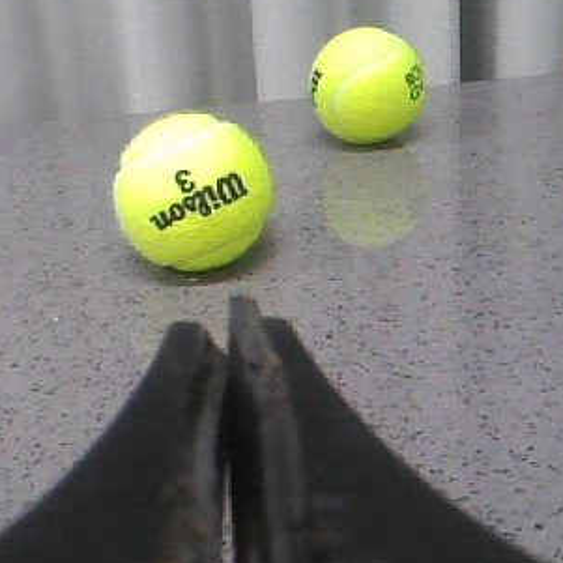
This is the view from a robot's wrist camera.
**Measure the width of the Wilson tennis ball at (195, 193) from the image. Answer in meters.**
Something like 0.067 meters.

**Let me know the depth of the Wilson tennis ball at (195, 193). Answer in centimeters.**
Around 36.5 centimeters.

